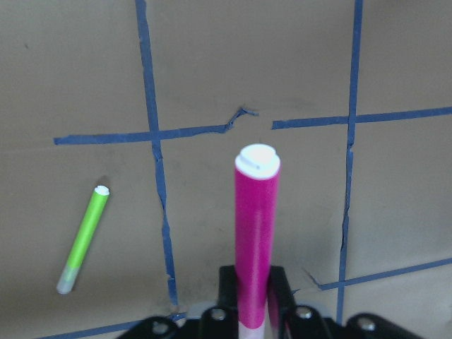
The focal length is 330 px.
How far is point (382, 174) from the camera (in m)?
0.438
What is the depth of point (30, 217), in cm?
35.0
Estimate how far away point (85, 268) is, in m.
0.379
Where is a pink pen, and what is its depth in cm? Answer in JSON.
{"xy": [258, 162], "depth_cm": 11.2}
